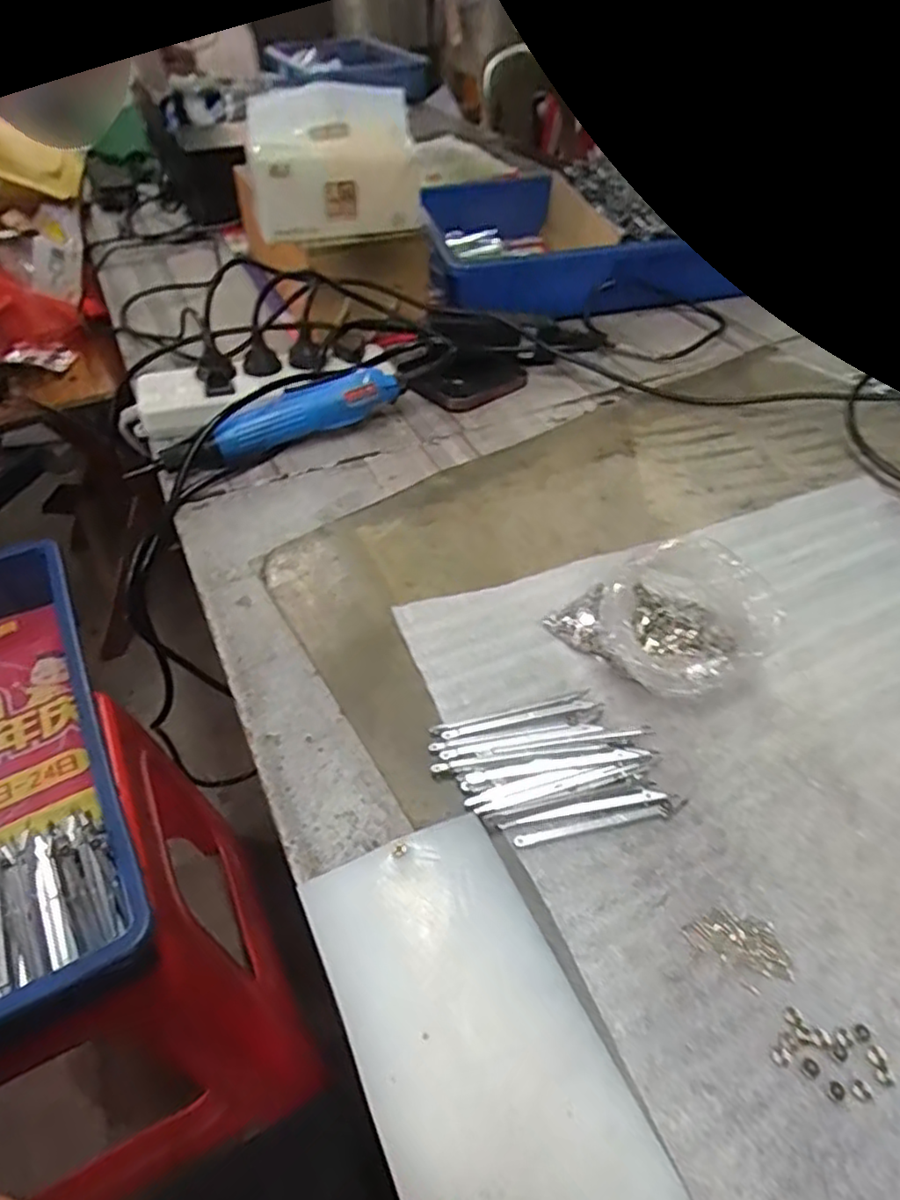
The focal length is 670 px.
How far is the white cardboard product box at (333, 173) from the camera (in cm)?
62.6
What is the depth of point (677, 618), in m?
0.372
